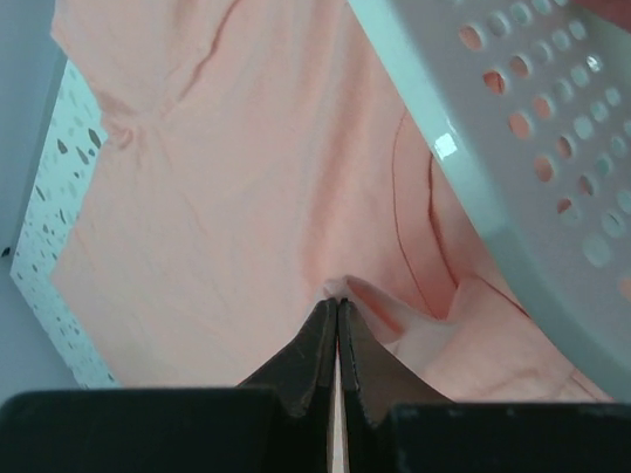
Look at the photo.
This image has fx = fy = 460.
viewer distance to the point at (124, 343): 57.1 cm.
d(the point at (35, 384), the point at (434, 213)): 87.1 cm.
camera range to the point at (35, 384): 82.7 cm.
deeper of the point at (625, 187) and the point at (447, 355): The point at (447, 355).
